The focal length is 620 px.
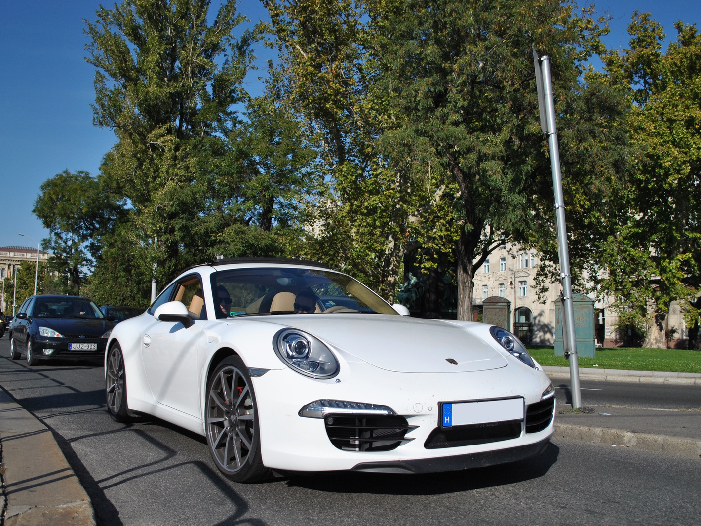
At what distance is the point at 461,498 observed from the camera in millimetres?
3331

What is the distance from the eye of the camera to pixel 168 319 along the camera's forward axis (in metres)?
4.43

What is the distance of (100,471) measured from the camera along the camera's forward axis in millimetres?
3939

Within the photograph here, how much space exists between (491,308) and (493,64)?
1148 centimetres

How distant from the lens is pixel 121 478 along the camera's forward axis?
377 cm

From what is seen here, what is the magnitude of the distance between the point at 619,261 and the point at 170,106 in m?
20.9

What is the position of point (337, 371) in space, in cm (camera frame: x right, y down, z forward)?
(-7, 57, 325)

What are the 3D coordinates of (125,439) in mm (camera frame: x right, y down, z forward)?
(-1802, 1416, 4961)

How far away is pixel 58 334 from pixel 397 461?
10863 mm

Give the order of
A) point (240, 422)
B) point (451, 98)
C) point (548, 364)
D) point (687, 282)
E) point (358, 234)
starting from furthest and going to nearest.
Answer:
1. point (687, 282)
2. point (358, 234)
3. point (451, 98)
4. point (548, 364)
5. point (240, 422)

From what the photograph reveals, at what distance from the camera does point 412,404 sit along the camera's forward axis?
122 inches

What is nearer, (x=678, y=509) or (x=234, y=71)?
(x=678, y=509)

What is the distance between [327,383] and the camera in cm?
317

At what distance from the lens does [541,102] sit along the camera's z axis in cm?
707

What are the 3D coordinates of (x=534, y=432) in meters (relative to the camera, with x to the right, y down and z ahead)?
(1.04, 0.96, 3.50)

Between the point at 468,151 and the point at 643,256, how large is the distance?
1262 cm

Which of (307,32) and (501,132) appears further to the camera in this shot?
(307,32)

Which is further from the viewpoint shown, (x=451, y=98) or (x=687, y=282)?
(x=687, y=282)

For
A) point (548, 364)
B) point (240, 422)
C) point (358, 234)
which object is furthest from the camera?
point (358, 234)

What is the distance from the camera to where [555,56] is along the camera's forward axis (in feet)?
58.5

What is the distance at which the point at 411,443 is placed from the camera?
309cm

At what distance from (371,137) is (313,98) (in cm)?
303

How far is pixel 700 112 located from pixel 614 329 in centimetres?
2164
